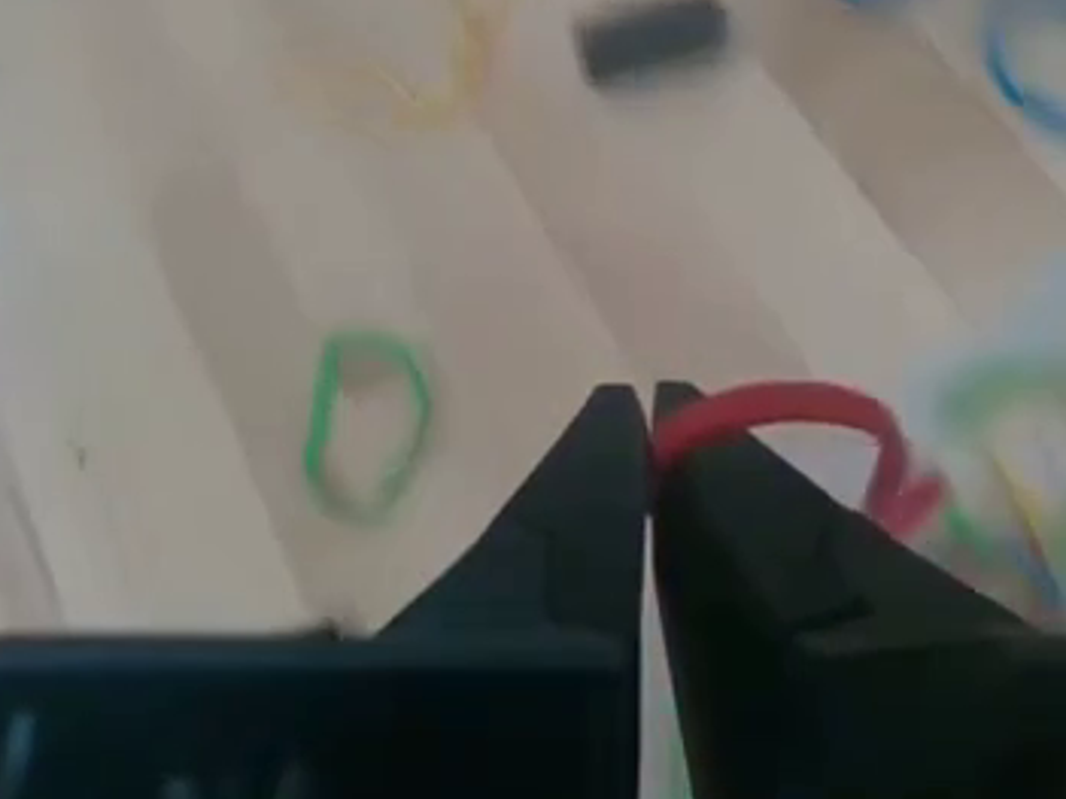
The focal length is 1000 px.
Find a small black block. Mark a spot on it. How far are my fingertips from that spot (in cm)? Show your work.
Where the fingertips would meet: pixel (635, 429), depth ≈ 10.9 cm
Small black block: pixel (663, 31), depth ≈ 34.2 cm
Forward = object depth - fingertip depth = 34.2 - 10.9 = 23.3 cm
Right of the fingertips ≈ 3.2 cm
Down from the fingertips ≈ -9.7 cm
Straight-line distance = √(forward² + right² + down²) = √(23.3² + 3.2² + (-9.7)²) = 25.4 cm
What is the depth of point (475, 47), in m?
0.38
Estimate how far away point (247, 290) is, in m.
0.39
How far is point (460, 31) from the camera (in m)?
0.39
